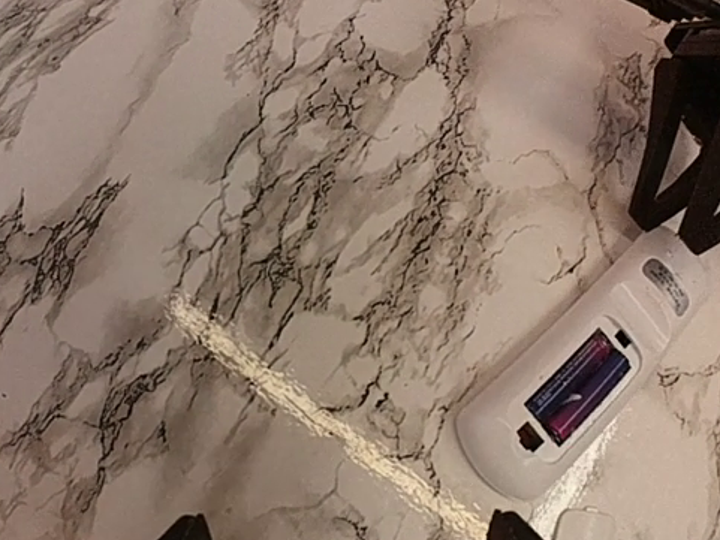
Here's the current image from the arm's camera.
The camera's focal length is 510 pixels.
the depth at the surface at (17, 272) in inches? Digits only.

7.6

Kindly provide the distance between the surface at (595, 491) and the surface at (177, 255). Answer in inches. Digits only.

7.8

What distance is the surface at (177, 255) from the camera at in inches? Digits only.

7.9

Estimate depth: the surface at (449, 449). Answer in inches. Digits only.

7.1

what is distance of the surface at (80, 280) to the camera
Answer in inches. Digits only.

7.7

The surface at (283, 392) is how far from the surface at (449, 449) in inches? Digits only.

2.6

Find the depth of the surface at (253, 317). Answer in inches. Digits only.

7.7

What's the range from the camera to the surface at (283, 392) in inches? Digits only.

7.3

